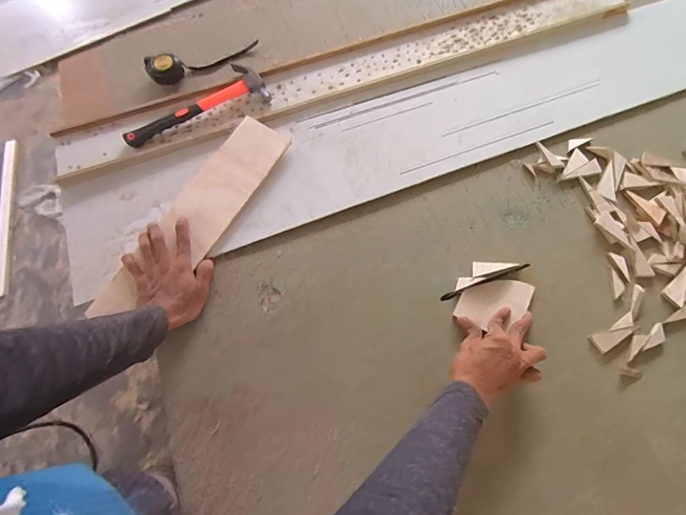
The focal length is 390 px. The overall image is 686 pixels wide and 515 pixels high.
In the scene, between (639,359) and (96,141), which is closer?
(639,359)

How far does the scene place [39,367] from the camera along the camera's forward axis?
1.379 ft

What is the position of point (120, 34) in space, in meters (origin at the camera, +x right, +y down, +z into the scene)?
(-0.463, -0.470, 0.830)

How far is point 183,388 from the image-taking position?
615 millimetres

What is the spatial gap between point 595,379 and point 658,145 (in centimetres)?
44.2

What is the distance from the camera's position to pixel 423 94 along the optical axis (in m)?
0.717

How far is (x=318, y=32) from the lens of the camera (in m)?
0.805

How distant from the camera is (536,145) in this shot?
2.204ft

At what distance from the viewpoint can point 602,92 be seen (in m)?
0.686

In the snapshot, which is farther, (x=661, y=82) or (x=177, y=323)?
(x=661, y=82)

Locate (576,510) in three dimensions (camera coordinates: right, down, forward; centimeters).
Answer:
(30.9, 33.1, 51.8)

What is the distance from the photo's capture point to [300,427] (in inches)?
23.26

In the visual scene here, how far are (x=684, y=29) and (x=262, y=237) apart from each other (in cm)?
93.4

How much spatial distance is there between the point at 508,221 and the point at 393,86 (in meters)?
0.337

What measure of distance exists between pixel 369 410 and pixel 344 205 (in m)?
0.326

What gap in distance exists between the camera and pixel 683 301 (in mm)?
564

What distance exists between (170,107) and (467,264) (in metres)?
0.609

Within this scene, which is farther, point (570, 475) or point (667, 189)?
point (667, 189)

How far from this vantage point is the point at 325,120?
71.8cm

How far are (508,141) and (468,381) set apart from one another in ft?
1.417

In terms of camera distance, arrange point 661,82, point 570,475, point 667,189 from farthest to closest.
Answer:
point 661,82 > point 667,189 > point 570,475

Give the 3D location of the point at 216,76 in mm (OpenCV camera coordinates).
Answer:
(-245, -356, 766)

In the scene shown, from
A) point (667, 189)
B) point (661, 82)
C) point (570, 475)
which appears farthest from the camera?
point (661, 82)
